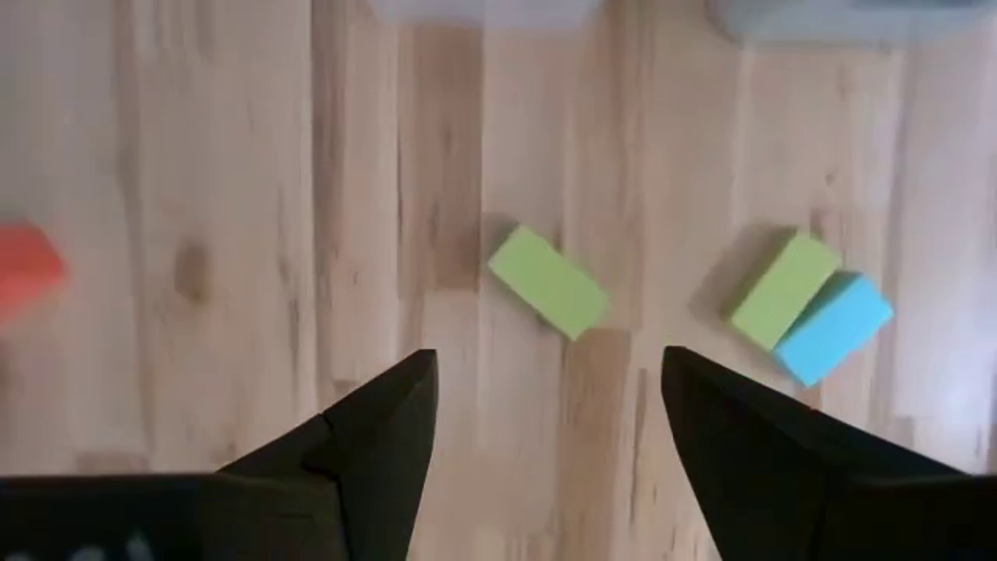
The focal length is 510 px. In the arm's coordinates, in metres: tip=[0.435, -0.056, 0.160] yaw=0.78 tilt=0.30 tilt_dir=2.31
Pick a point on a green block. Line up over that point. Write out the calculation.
Green block: at (546, 281)
Spot straight below the gripper: (525, 302)
Gap right in the picture: about 0.011 m
Gap up in the picture: about 0.011 m
Picture right, in the arm's axes = (cos(yaw), sin(yaw)) = (cos(0.78), sin(0.78)) = (0.711, 0.703)
Picture up, in the arm's axes = (-sin(yaw), cos(yaw)) = (-0.703, 0.711)
Move = gap right * picture right + gap up * picture up = 0.011 * (0.711, 0.703) + 0.011 * (-0.703, 0.711) = (0.000, 0.016) m
New position = tip + move = (0.435, -0.056) + (0.000, 0.016) = (0.435, -0.040) m
Length of the move = sqrt(0.000^2 + 0.016^2) = 0.016 m
Lined up before the move (within 0.02 m)? 0.016 < 0.02, so yes
